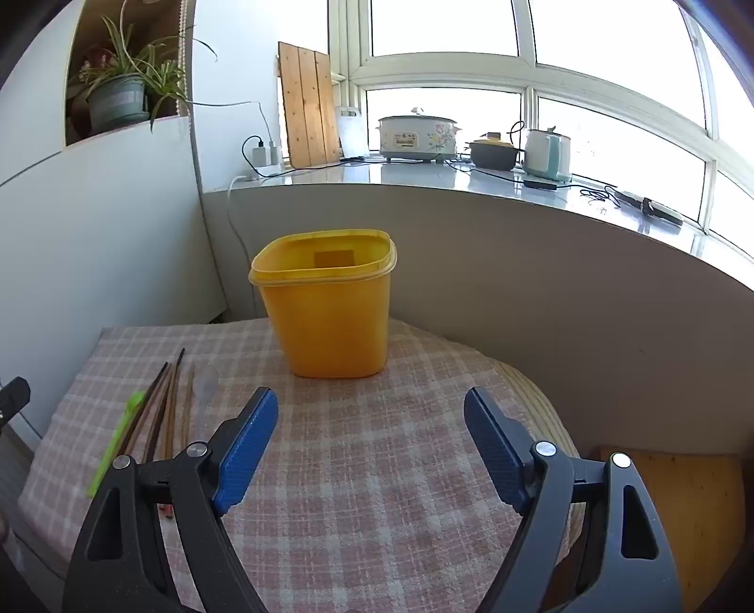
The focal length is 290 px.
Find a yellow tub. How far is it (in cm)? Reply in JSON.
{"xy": [330, 306], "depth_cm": 26.0}
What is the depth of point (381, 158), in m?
1.012
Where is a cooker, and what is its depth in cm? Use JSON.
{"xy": [417, 134], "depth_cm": 70.9}
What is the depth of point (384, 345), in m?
0.311
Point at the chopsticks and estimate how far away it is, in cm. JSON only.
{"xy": [163, 410], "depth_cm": 27.0}
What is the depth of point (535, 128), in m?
0.738
